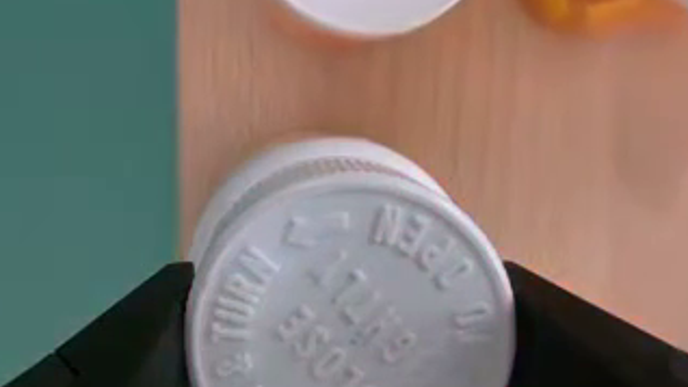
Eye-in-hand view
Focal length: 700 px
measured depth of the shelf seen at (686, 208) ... 199mm
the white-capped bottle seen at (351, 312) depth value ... 94mm
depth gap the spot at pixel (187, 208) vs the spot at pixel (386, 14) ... 66mm
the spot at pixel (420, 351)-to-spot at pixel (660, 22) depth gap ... 98mm
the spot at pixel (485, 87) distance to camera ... 189mm
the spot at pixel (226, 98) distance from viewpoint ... 181mm
